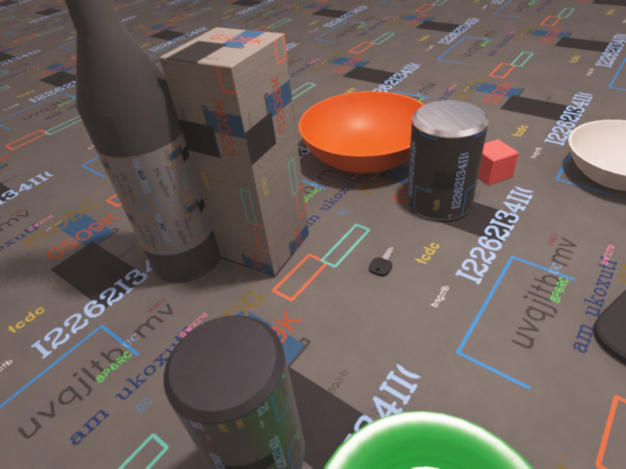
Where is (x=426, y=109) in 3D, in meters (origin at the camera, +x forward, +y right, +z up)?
(0.457, 0.117, 0.129)

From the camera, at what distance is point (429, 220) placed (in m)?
0.494

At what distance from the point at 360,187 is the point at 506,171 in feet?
0.570

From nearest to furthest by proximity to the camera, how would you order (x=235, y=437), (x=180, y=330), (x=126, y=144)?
(x=235, y=437)
(x=126, y=144)
(x=180, y=330)

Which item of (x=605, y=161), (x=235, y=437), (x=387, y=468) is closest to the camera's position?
(x=235, y=437)

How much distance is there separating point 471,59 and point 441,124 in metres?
0.475

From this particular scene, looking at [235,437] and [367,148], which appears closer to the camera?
[235,437]

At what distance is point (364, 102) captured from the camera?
638 millimetres

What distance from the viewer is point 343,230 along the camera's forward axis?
0.495 metres

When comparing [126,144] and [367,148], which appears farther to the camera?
[367,148]

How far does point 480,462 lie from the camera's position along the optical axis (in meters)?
0.294

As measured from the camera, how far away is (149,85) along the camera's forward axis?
33.9cm

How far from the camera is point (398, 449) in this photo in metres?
0.305

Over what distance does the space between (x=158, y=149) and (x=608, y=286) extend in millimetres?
414

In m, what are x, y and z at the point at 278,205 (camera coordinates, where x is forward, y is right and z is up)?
(0.417, -0.032, 0.027)

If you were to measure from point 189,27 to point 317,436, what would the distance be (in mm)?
1082

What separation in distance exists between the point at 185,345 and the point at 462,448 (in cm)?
19.8

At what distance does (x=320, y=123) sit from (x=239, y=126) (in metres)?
0.300

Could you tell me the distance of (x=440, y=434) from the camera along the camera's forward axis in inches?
12.14

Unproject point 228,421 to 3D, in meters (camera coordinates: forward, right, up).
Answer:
(0.219, -0.042, -0.092)

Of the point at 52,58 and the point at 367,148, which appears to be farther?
the point at 52,58

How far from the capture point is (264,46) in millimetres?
334

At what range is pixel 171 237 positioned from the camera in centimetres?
41.5
